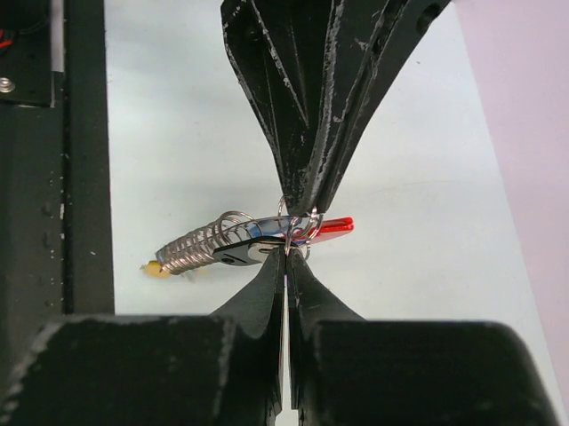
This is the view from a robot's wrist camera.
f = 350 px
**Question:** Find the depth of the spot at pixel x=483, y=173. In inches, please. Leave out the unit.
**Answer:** 26.7

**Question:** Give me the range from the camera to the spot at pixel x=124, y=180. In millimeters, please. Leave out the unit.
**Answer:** 374

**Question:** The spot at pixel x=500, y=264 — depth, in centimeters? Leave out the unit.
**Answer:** 63.2

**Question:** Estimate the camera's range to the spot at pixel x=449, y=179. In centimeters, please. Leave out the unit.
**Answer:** 62.9

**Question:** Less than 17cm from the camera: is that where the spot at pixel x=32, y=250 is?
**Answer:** No.

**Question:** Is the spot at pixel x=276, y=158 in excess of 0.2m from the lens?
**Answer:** No.

